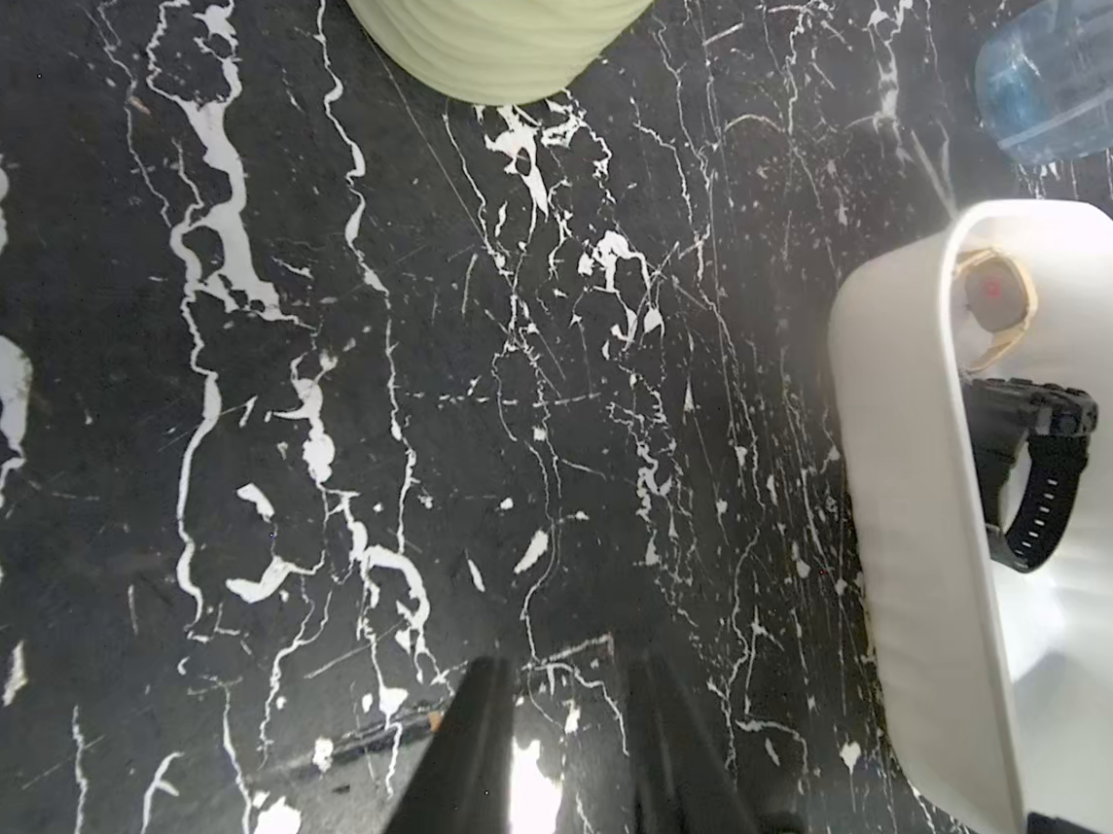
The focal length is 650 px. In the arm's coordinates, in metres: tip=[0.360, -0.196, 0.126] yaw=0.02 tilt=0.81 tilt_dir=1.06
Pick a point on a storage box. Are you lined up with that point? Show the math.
Storage box: at (906, 460)
Spot straight below the gripper: (397, 576)
Gap right in the picture ≈ 0.181 m
Gap up in the picture ≈ 0.031 m
Picture right, in the arm's axes = (cos(yaw), sin(yaw)) = (cos(0.02), sin(0.02)) = (1.000, 0.020)
Picture up, in the arm's axes = (-sin(yaw), cos(yaw)) = (-0.020, 1.000)
Move = gap right × picture right + gap up × picture up = 0.181 × (1.000, 0.020) + 0.031 × (-0.020, 1.000) = (0.180, 0.035) m
Goal = tip + move = (0.360, -0.196) + (0.180, 0.035) = (0.540, -0.161) m
Length of the move = √(0.180² + 0.035²) = 0.183 m
Lined up (within 0.02 m)? 0.183 ≥ 0.02, so no
